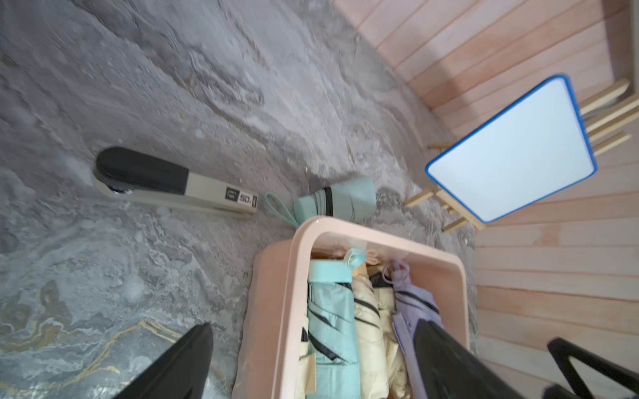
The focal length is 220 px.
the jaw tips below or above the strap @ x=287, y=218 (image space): below
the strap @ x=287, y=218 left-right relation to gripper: left
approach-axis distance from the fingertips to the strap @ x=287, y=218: 0.217 meters
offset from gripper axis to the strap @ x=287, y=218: 0.038 meters to the left, 0.074 meters down
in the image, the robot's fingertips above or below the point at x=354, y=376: above
